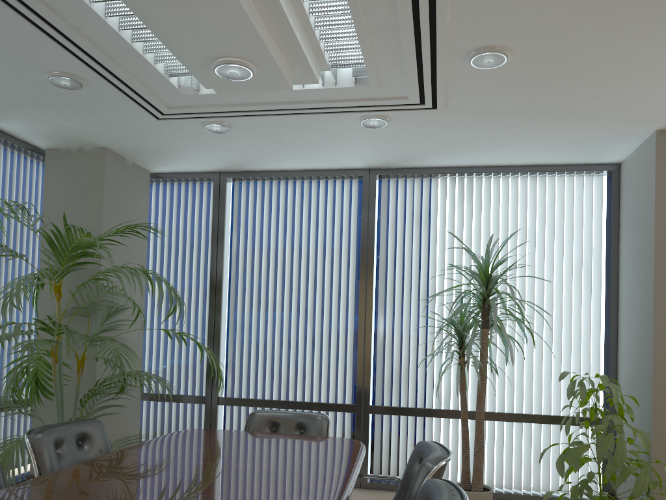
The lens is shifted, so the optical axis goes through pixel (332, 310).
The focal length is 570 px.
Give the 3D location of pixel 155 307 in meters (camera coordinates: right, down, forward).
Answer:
(-1.86, -0.04, 5.99)

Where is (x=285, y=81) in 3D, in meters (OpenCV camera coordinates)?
(-0.26, -1.28, 3.19)

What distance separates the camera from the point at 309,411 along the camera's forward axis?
5.61 metres

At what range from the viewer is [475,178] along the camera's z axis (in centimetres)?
545

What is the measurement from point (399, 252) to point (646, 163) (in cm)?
218

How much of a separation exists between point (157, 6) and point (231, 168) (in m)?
3.19

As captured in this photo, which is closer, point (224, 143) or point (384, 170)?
point (224, 143)

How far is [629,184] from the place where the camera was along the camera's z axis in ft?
15.8

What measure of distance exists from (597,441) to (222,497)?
111 inches

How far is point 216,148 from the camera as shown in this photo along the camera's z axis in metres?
5.04

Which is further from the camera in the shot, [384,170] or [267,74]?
[384,170]

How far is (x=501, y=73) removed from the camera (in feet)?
11.2

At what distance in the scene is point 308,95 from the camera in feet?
12.6

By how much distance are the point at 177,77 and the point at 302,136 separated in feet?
4.10

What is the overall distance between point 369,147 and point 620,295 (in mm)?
2537

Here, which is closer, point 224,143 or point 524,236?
point 224,143

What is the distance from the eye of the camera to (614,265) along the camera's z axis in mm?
5070

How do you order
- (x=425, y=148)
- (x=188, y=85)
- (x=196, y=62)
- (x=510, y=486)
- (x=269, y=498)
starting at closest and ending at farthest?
(x=269, y=498), (x=196, y=62), (x=188, y=85), (x=425, y=148), (x=510, y=486)

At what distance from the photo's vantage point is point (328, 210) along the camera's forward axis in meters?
5.68

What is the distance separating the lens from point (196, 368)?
5.91 m

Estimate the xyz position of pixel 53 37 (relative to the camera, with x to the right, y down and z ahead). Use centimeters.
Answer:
(-153, -150, 314)

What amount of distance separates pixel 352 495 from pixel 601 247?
10.4 ft

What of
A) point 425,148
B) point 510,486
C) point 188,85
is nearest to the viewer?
point 188,85
